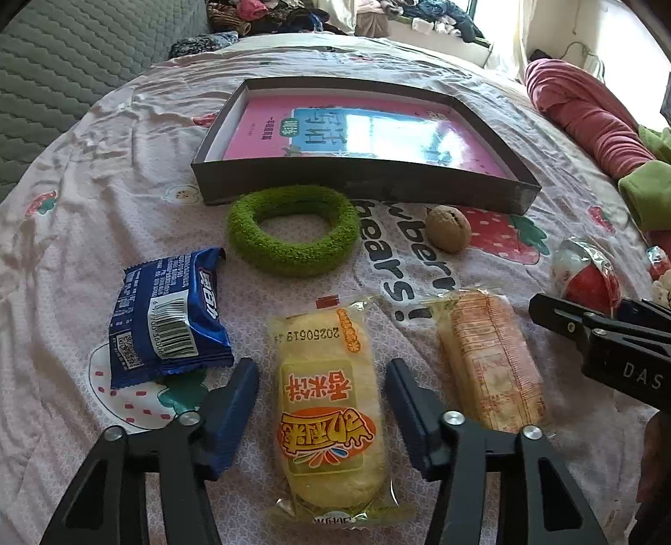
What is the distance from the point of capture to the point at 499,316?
11.8 cm

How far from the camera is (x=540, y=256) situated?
18.5 centimetres

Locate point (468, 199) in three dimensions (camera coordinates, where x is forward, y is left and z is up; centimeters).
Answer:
(21.1, -11.3, 6.3)

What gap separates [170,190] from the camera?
0.196m

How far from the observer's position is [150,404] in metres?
0.097

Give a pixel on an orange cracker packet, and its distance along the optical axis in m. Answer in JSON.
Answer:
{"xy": [491, 357], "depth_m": 0.104}

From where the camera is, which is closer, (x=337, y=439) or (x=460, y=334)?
(x=337, y=439)

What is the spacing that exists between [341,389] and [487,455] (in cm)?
5.6

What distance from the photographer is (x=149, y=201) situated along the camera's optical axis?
7.26 inches

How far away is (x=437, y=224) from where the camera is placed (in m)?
0.172

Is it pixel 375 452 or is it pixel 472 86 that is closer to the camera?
pixel 375 452

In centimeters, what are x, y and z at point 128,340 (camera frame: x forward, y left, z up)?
(10.2, 9.8, -3.0)

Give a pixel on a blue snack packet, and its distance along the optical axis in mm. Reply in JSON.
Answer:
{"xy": [166, 312], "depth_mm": 109}

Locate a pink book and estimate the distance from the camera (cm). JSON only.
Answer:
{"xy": [352, 133], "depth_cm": 26.0}

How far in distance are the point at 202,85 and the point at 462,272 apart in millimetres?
482

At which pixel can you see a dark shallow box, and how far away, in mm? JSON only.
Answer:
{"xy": [365, 182], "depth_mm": 195}

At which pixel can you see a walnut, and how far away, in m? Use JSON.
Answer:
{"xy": [448, 229], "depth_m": 0.168}

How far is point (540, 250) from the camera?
190mm

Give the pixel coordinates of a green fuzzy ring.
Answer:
(293,229)

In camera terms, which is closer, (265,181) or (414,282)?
(414,282)

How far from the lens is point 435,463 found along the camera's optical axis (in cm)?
5.9

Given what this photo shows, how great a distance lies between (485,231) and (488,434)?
16.9 centimetres

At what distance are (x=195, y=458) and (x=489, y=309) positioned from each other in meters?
0.135
